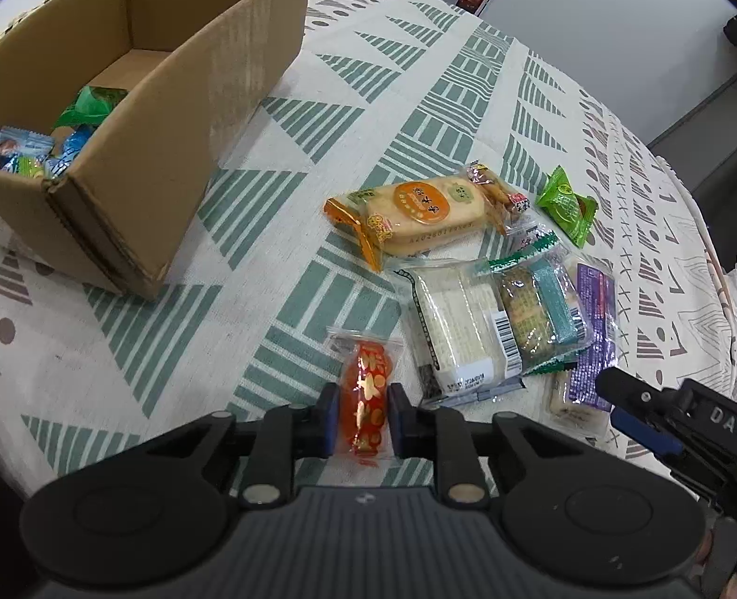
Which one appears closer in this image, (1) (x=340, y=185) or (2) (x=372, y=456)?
(2) (x=372, y=456)

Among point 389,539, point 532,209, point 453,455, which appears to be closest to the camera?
point 389,539

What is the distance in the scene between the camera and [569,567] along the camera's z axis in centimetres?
3.5

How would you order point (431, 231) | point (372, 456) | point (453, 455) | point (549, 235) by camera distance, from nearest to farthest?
point (453, 455), point (372, 456), point (431, 231), point (549, 235)

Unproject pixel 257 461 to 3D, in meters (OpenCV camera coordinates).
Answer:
(-0.025, 0.036, 0.069)

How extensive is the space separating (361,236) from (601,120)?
1.520ft

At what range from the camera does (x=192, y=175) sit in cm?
12.7

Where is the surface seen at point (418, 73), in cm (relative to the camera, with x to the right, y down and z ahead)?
(4.7, -21.2, 27.5)

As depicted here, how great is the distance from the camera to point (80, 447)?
11.3cm

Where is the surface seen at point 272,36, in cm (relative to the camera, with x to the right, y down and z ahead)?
(-5.0, -13.8, 14.0)

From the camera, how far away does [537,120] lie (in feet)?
1.011

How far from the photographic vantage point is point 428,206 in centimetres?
18.1

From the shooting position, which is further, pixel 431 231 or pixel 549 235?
pixel 549 235

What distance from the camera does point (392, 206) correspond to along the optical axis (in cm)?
17.5

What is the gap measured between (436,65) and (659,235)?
331 millimetres

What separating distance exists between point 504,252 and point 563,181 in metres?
0.102

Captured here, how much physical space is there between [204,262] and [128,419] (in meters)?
0.085

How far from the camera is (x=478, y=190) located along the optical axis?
0.653 feet

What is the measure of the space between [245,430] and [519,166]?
280mm

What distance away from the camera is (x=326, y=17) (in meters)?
0.280

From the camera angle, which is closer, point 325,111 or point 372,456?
point 372,456

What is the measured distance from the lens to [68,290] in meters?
0.132
